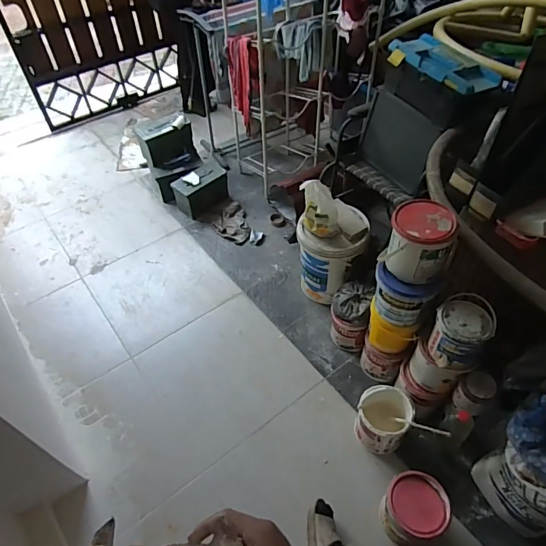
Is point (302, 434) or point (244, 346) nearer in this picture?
point (302, 434)

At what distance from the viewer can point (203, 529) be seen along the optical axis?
42.3cm

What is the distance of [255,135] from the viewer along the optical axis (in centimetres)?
256.6

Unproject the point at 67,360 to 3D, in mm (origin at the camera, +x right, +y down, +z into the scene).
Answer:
(-902, 383, 1834)

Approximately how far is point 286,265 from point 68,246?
1.192 m

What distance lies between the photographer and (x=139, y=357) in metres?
1.810

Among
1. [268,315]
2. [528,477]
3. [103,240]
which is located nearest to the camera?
[528,477]

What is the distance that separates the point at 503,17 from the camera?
205.9 cm

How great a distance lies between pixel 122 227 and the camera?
2.370 meters

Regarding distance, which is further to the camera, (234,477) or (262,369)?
(262,369)

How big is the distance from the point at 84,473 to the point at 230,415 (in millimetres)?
550

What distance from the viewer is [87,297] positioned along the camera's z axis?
80.98 inches

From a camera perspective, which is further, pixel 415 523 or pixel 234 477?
pixel 234 477

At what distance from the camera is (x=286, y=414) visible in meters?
1.616

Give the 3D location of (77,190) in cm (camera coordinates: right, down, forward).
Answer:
(-121.3, -51.4, 258.8)

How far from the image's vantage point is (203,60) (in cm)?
231.9

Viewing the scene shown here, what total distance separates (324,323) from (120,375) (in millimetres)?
919

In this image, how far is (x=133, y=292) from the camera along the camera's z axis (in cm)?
205.2

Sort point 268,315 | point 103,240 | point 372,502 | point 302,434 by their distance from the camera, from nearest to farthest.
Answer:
1. point 372,502
2. point 302,434
3. point 268,315
4. point 103,240

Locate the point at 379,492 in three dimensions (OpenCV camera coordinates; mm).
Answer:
(356, 738, 1400)

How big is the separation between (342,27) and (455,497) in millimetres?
2206

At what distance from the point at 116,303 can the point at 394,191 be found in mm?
1387

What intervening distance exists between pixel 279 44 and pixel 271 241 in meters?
1.030
